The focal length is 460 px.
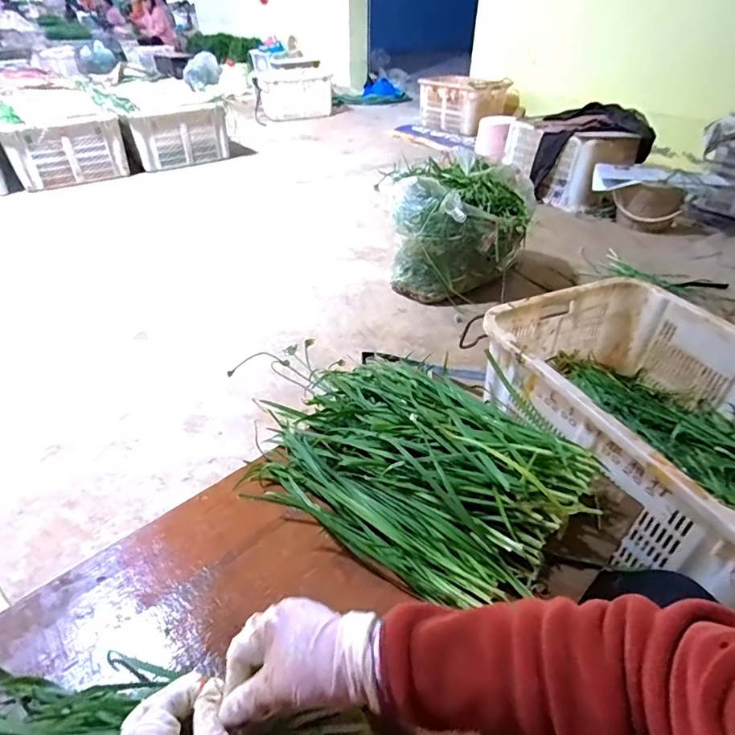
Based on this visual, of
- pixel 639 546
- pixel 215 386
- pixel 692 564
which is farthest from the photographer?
pixel 215 386

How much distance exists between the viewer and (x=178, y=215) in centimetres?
244.7

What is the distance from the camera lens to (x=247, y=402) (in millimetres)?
1321

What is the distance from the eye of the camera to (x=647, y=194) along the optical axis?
216.8cm

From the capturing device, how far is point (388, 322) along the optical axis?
1654 millimetres

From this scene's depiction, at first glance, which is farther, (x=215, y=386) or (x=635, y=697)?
(x=215, y=386)

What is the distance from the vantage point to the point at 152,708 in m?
0.340

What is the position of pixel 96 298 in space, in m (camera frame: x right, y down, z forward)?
(-1.018, -0.259, 1.735)

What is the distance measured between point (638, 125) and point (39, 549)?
2.748 meters

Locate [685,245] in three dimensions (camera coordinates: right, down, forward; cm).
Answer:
(147.9, -56.7, 214.5)

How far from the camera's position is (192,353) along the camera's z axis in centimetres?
149.1

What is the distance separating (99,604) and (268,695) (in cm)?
29.9

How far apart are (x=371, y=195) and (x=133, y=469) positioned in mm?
2134

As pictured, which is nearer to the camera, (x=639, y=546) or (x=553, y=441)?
(x=553, y=441)

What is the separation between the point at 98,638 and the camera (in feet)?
1.602

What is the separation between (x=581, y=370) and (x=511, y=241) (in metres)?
0.649

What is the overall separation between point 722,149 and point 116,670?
286.4cm

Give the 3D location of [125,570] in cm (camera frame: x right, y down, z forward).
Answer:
(-29.3, 24.5, 55.7)

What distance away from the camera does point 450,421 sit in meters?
0.643

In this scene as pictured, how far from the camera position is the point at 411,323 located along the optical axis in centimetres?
163.8

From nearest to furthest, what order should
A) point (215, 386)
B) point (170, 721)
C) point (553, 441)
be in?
point (170, 721) → point (553, 441) → point (215, 386)

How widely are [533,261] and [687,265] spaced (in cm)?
91.4
